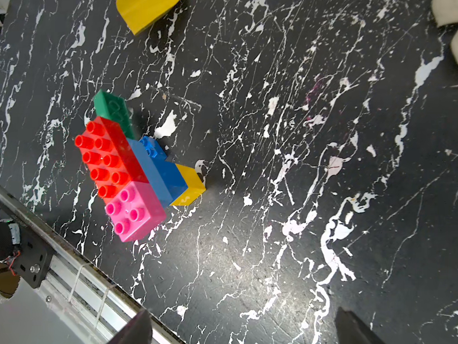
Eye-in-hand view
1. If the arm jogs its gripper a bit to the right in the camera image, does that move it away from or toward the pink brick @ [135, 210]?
away from
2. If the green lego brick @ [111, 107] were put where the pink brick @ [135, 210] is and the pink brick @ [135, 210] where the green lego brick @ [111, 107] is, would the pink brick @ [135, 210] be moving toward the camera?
no
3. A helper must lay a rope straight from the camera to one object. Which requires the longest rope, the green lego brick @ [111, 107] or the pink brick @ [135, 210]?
the green lego brick
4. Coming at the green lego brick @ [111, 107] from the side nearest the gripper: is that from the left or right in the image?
right
